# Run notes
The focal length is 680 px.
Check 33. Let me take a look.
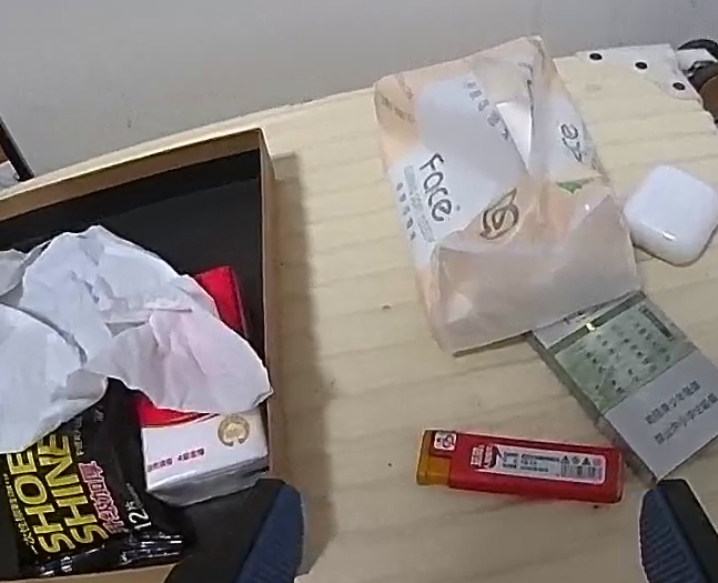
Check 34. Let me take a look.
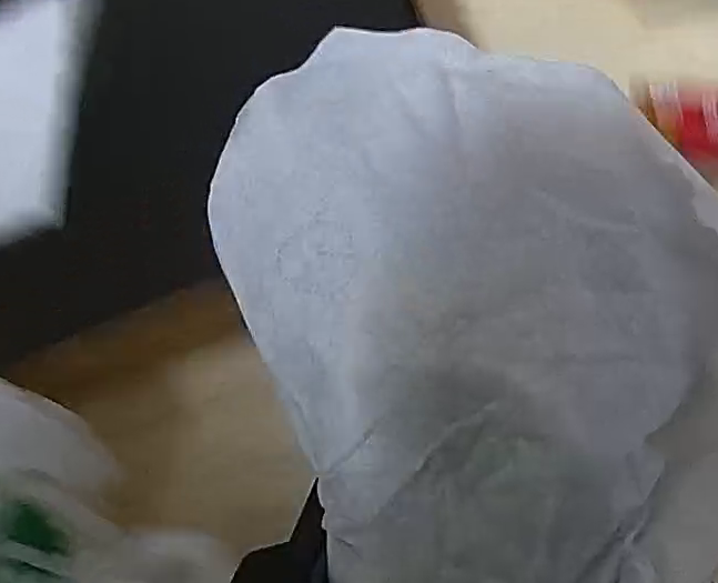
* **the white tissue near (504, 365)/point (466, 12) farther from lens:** point (466, 12)
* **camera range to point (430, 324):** 8.7 cm
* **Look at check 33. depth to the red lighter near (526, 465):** 23.7 cm
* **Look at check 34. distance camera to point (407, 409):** 8.5 cm
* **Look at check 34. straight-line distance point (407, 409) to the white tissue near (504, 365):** 1.3 cm
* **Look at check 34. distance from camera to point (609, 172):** 9.1 cm
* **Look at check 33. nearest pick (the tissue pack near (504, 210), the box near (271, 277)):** the tissue pack
